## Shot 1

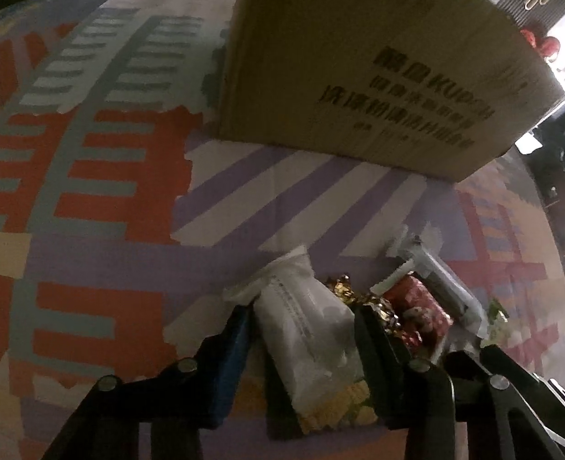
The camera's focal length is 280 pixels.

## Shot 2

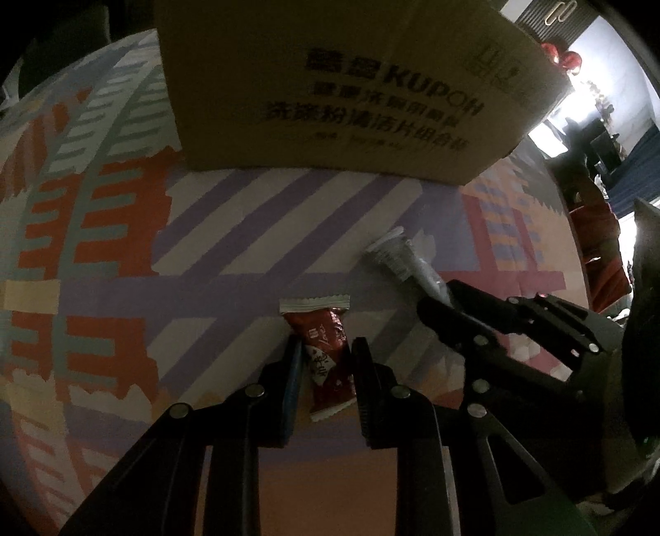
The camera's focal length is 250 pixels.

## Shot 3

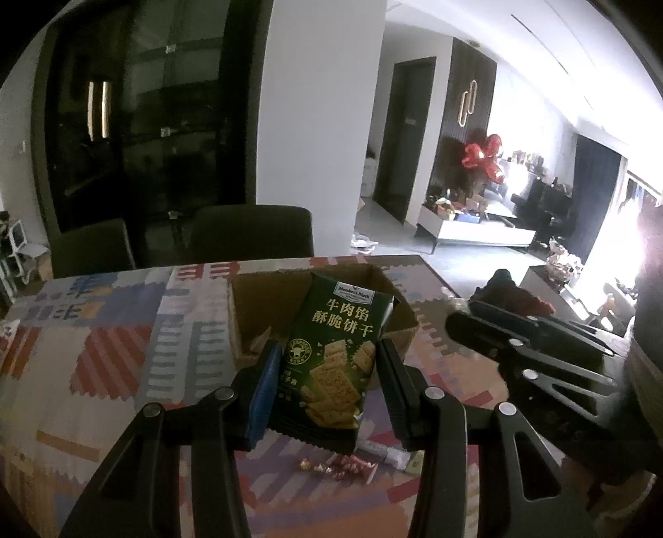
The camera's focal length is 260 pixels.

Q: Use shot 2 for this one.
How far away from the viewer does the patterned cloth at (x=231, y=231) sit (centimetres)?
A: Looking through the camera, the patterned cloth at (x=231, y=231) is about 14.5 centimeters away.
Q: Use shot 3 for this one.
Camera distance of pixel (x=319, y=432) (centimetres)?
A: Pixel (x=319, y=432) sits 10.1 centimeters from the camera.
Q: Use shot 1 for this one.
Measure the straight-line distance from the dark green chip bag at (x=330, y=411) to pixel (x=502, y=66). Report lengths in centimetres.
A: The real-world distance between the dark green chip bag at (x=330, y=411) and pixel (x=502, y=66) is approximately 21.2 centimeters.
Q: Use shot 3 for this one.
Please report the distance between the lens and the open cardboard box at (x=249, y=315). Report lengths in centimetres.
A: In camera coordinates, the open cardboard box at (x=249, y=315) has a depth of 39.5 centimeters.
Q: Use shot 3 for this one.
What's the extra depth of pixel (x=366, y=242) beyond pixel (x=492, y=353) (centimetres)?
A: Compared with pixel (x=492, y=353), pixel (x=366, y=242) is farther from the lens by 175.8 centimeters.
